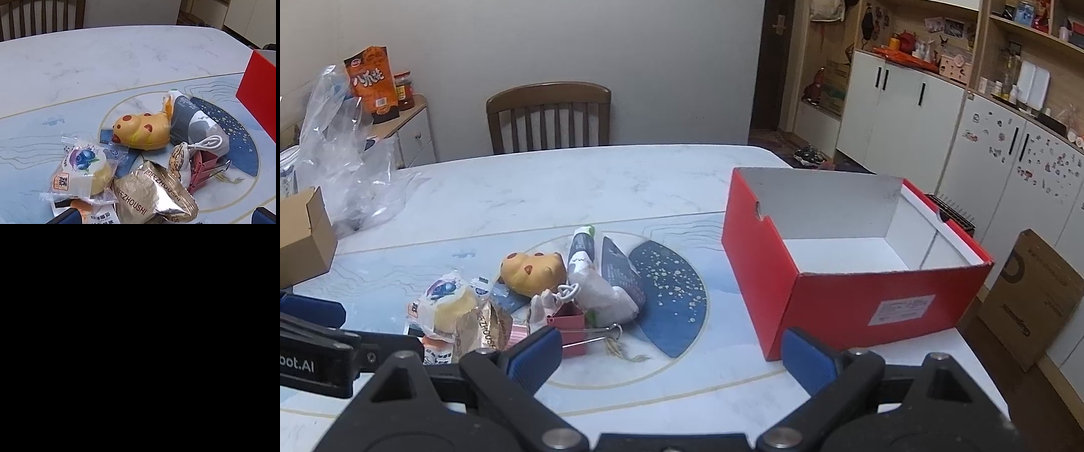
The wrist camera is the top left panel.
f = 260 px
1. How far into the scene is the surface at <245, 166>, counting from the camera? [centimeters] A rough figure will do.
Close to 36cm.
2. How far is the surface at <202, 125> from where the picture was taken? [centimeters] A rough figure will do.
32cm from the camera.
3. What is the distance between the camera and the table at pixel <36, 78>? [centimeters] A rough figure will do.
It's about 48cm away.
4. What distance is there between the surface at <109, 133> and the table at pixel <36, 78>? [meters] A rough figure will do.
My estimate is 0.20m.
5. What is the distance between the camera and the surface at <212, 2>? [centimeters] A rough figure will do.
Close to 297cm.
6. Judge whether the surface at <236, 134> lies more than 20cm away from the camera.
yes
